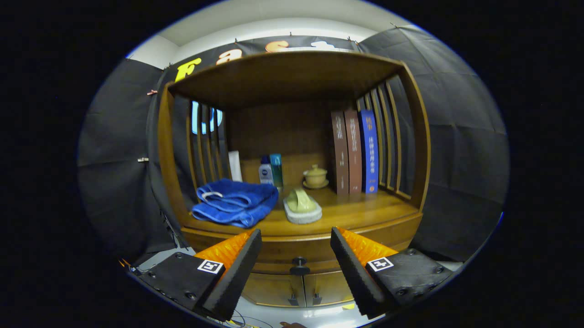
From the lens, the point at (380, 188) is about 40 centimetres away.
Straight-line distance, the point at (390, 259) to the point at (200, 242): 33 centimetres.
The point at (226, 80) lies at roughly 25 centimetres from the camera.
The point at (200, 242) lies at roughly 23 centimetres from the camera.
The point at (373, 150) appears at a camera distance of 37 centimetres.
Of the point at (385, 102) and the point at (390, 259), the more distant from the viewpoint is the point at (385, 102).
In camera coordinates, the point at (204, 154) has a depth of 39 centimetres.
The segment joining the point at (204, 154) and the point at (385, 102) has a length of 57 centimetres.
